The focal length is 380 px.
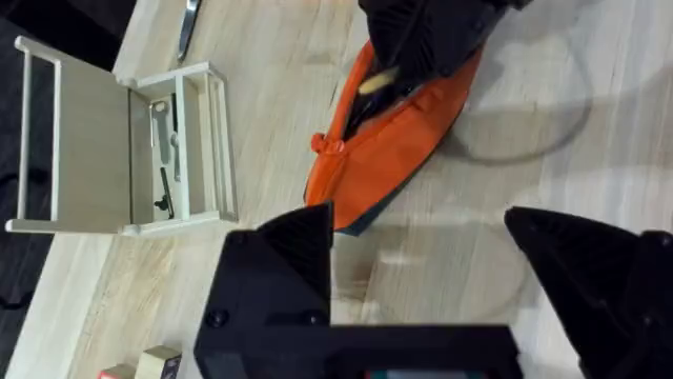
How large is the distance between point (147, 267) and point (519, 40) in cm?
48.8

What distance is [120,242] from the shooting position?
18.44 inches

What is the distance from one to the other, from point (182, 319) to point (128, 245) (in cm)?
11.5

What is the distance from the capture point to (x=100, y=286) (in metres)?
0.46

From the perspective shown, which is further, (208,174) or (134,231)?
(208,174)

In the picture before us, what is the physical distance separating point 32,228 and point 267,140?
9.32 inches

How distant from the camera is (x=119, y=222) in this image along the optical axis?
403 millimetres

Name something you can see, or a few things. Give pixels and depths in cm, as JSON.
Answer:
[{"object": "bag", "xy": [405, 137], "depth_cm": 34.4}]

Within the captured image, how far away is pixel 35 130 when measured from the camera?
1658 mm

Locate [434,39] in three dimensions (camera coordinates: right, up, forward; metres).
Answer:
(0.067, 0.102, 0.254)

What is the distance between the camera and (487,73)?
1.328 feet

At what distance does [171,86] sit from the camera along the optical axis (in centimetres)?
45.8

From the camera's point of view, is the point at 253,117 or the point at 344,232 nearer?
the point at 344,232

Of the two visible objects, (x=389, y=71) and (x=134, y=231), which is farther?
(x=134, y=231)

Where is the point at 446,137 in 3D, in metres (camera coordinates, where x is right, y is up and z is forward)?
(0.118, 0.059, 0.402)

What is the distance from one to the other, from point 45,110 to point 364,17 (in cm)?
177.9

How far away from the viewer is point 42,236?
155.4 cm

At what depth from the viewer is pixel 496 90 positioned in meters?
0.40
